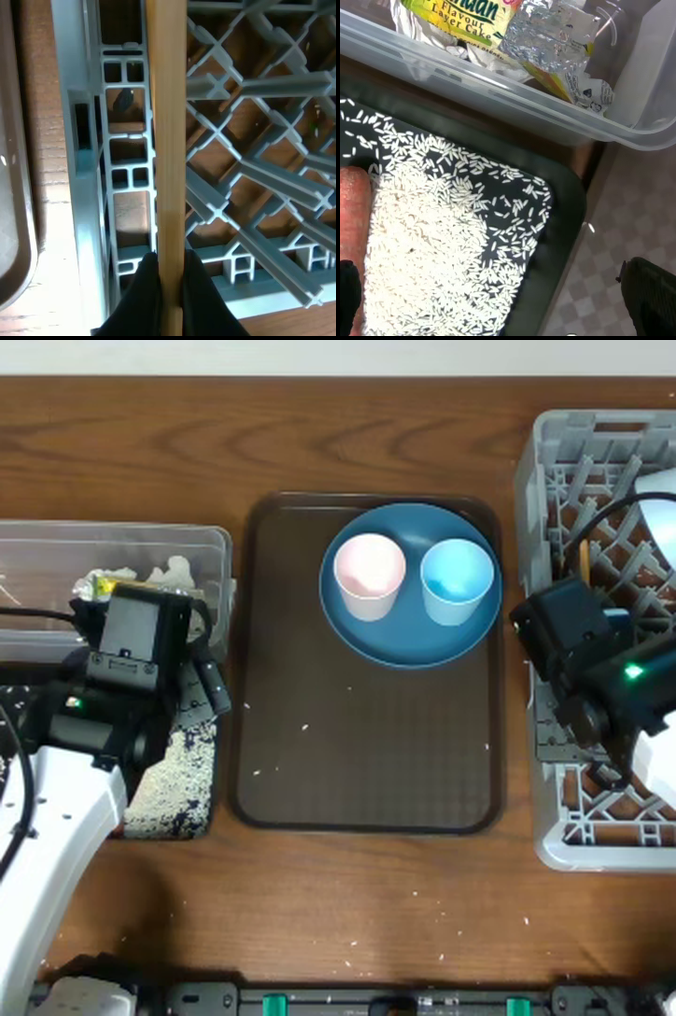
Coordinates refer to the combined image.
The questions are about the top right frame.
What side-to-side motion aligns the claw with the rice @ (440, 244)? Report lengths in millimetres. 33 left
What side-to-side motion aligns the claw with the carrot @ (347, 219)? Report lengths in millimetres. 86 left
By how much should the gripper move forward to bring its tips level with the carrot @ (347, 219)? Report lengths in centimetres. 8.2
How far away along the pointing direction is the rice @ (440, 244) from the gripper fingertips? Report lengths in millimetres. 94
